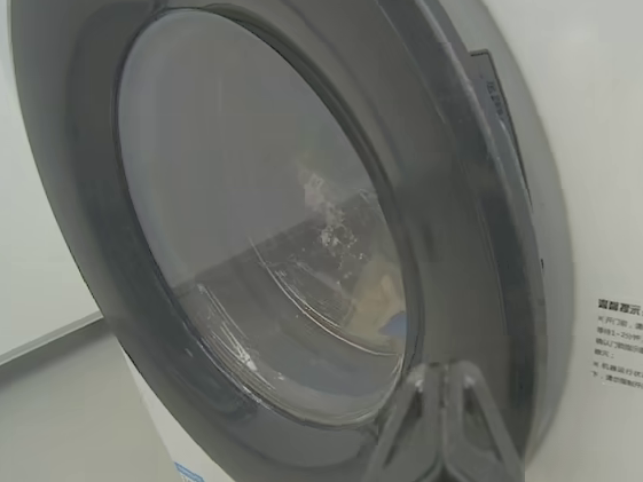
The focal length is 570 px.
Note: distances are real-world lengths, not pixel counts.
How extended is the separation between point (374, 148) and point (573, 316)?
0.122m

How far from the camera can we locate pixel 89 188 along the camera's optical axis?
0.510m

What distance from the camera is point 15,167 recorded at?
1.224 m

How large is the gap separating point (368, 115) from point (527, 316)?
110mm

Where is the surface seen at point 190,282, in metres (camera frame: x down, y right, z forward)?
(0.038, -0.109, 0.523)

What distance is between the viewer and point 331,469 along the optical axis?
0.416 meters

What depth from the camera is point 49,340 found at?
4.357ft

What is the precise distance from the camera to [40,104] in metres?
0.481

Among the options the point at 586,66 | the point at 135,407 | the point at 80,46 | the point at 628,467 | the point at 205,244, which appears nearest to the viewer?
the point at 586,66

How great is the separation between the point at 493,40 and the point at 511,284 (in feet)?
0.320

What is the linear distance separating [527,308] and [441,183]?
64 mm

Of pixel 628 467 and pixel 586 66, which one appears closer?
pixel 586 66

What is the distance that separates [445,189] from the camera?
0.234 metres

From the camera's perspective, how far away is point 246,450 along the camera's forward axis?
0.484 m

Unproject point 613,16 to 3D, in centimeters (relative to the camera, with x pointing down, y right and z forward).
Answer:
(-8.3, 10.5, 19.8)

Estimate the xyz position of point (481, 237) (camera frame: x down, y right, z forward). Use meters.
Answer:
(-0.002, 0.065, 0.228)

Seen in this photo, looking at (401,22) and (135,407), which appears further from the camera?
(135,407)

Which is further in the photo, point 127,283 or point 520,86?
point 127,283

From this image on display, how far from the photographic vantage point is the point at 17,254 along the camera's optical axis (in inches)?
49.22

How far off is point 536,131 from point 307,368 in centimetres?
30.6

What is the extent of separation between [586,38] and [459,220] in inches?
3.34

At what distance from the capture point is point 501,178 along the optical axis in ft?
0.703

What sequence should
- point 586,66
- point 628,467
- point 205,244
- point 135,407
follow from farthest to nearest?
1. point 135,407
2. point 205,244
3. point 628,467
4. point 586,66
